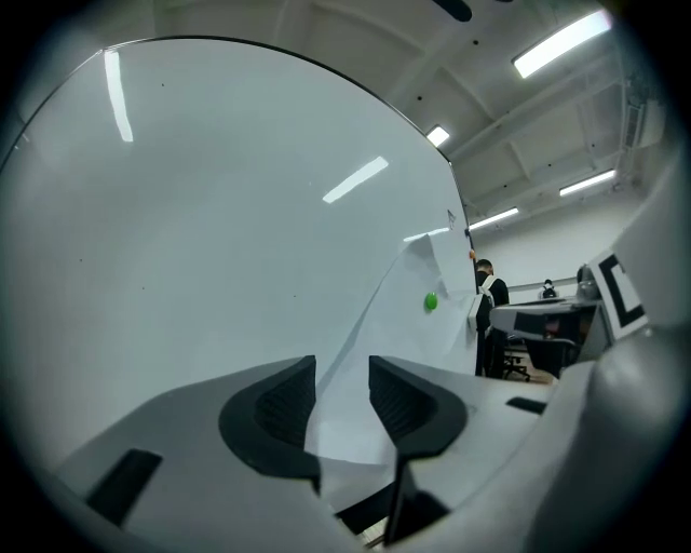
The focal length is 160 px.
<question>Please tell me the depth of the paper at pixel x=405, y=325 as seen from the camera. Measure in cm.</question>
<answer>21.4 centimetres</answer>
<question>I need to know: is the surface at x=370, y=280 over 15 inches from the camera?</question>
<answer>no</answer>
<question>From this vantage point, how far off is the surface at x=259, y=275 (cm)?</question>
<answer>12.9 centimetres</answer>
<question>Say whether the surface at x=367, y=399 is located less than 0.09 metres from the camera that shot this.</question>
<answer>no</answer>
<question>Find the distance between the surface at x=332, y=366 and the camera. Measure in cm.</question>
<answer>15.1 centimetres</answer>
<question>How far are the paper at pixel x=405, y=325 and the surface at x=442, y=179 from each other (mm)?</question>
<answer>455 millimetres</answer>
